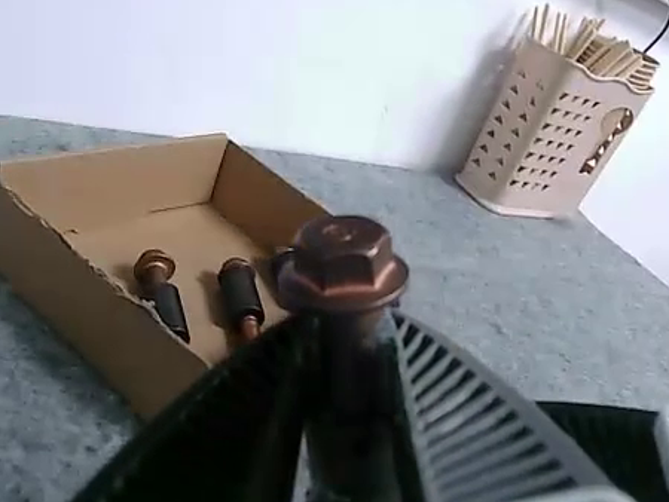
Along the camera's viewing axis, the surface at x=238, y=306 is 35 cm out.
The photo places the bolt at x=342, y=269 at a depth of 11 cm.
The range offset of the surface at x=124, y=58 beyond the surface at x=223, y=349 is 12 cm.
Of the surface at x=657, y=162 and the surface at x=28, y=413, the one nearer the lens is the surface at x=28, y=413.
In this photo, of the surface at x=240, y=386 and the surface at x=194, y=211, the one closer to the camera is the surface at x=240, y=386.
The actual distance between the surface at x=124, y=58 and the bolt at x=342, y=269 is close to 41 cm.
